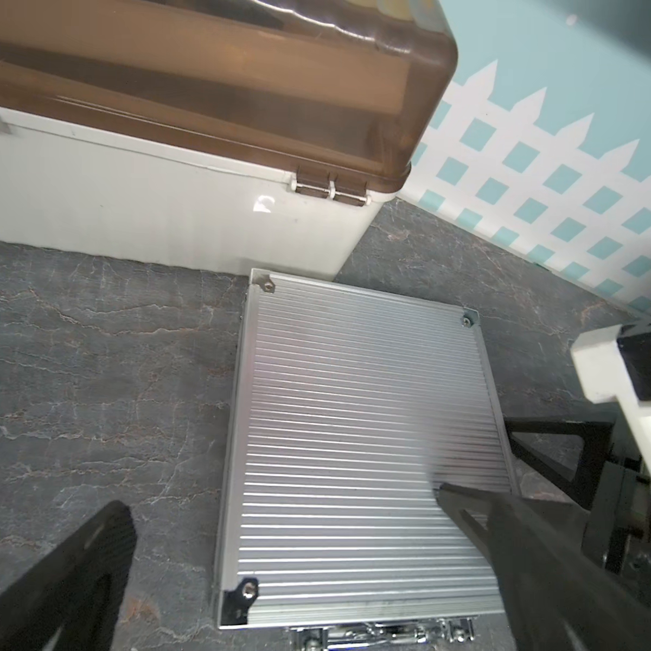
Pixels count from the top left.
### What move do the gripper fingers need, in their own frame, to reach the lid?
Left 1 mm / up 103 mm / forward 166 mm

